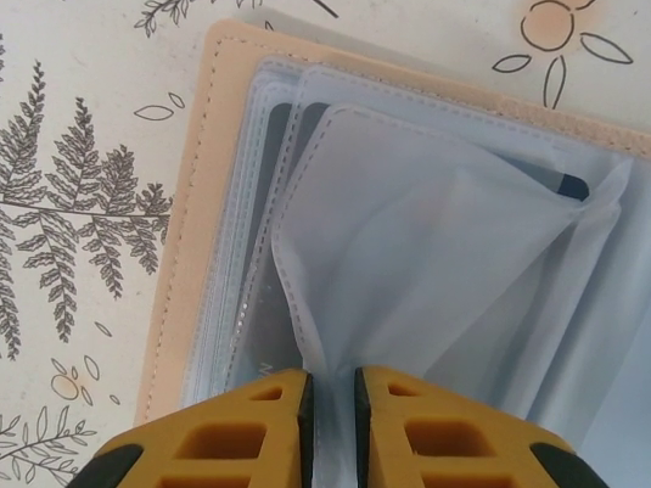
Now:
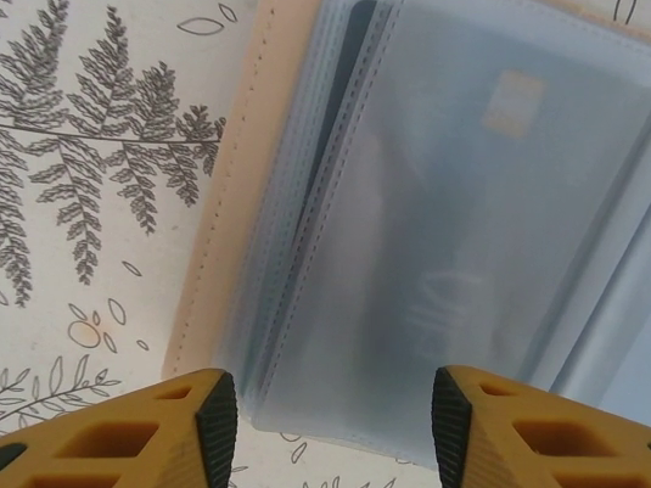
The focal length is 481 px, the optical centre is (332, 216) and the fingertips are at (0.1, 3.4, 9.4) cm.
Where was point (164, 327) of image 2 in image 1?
[133, 384]
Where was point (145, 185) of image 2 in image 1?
[112, 254]
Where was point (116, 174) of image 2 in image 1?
[87, 244]
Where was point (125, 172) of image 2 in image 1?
[95, 242]
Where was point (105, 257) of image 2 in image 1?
[80, 318]
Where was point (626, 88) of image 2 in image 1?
[545, 173]
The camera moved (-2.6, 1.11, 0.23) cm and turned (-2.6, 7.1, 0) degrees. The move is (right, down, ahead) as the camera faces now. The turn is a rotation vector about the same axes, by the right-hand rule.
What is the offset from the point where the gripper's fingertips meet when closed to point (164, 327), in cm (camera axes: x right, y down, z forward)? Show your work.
Same point in image 1: (133, 384)
Lens distortion: small
Without the rotation = (133, 384) rotated by (2.6, -7.1, 0) degrees = (63, 369)
Shift in x = 63 - 164 = -101 px
Pixels from centre = 63 - 332 = -269 px
Depth = (focal length · move right - pixels from centre · move ahead) / shift = (481 · (-2.6) - (-269) · 0.23) / (-101) = (-1250.6 - (-61.87)) / (-101) = -1188.73 / (-101) = 11.8 cm
Right of the camera = (x - centre x) · depth / focal length = (164 - 332) · 11.8 / 481 = -4.1 cm
Down from the camera = (y - centre y) · depth / focal length = (327 - 216) · 11.8 / 481 = 2.7 cm
From the fingertips = (right, down, depth) - fingertips = (-4.1, 2.7, 11.8) - (0.1, 3.4, 9.4) = (-4.2, -0.7, 2.4) cm
Between the fingers? no
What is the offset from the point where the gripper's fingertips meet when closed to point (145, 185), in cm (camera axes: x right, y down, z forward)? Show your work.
Same point in image 1: (112, 254)
Lens distortion: small
Without the rotation = (112, 254) rotated by (2.6, -7.1, 0) degrees = (36, 234)
Shift in x = 36 - 145 = -109 px
Pixels from centre = 36 - 332 = -296 px
Depth = (focal length · move right - pixels from centre · move ahead) / shift = (481 · (-2.6) - (-296) · 0.23) / (-109) = (-1250.6 - (-68.08)) / (-109) = -1182.52 / (-109) = 10.8 cm
Right of the camera = (x - centre x) · depth / focal length = (145 - 332) · 10.8 / 481 = -4.2 cm
Down from the camera = (y - centre y) · depth / focal length = (185 - 216) · 10.8 / 481 = -0.7 cm
From the fingertips = (right, down, depth) - fingertips = (-4.2, -0.7, 10.8) - (0.1, 3.4, 9.4) = (-4.3, -4.1, 1.4) cm
Between the fingers? no
